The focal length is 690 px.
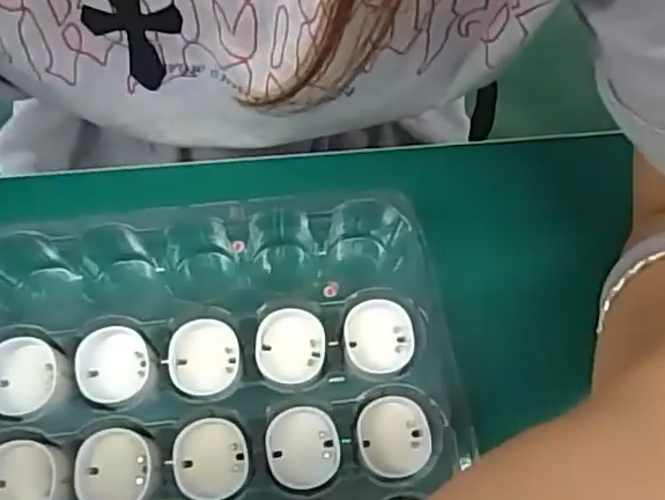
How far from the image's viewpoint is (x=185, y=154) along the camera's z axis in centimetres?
42.5

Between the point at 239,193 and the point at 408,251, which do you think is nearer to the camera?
the point at 408,251

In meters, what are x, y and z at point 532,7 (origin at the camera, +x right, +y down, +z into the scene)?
(0.068, -0.083, 0.238)

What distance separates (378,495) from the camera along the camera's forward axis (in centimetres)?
26.5

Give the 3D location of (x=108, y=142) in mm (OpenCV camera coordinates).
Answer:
(-145, -69, 446)

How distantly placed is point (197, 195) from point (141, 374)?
0.11 metres

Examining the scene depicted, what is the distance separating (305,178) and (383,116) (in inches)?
2.17

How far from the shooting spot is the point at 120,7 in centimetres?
27.0

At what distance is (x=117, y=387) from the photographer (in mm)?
285

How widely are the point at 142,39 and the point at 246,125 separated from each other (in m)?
0.07

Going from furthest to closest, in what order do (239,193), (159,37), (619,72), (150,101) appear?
(239,193), (150,101), (159,37), (619,72)

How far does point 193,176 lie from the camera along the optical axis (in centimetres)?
36.6

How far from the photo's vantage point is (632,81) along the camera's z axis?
0.24 metres

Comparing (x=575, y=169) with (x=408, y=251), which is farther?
(x=575, y=169)

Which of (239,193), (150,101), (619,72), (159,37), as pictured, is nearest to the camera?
(619,72)

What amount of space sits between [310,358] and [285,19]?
13.8 cm

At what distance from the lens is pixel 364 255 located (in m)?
0.34

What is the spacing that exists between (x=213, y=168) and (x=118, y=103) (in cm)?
6.4

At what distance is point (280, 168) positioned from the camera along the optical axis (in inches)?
14.56

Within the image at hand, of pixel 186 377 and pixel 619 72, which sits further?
pixel 186 377

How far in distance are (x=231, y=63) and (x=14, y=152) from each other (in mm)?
273

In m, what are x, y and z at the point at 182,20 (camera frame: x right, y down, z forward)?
(-0.061, -0.093, 0.280)

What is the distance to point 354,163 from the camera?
0.36 metres
